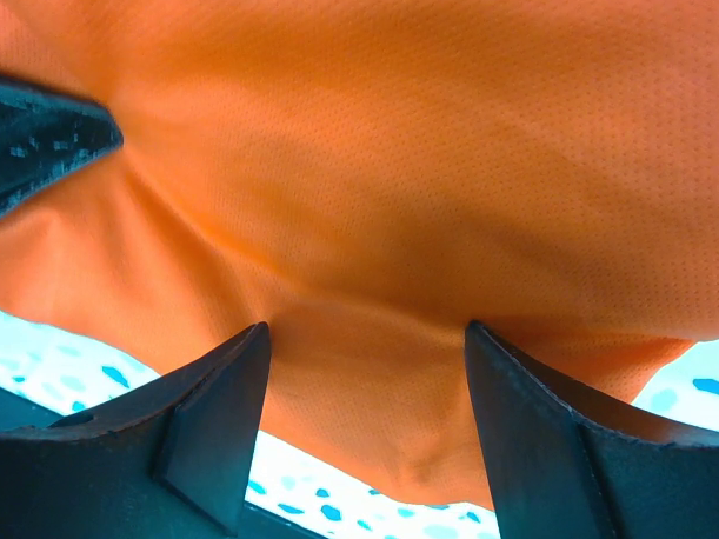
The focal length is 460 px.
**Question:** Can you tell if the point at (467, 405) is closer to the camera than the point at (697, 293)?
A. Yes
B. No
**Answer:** B. No

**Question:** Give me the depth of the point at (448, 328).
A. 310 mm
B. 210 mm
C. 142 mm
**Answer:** C. 142 mm

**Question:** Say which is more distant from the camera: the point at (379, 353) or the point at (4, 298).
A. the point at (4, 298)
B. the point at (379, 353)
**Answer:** A. the point at (4, 298)

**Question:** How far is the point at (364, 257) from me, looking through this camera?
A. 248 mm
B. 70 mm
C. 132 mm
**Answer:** C. 132 mm

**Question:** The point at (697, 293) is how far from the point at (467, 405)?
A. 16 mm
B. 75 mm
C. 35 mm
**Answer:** B. 75 mm

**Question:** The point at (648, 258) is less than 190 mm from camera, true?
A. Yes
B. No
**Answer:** A. Yes

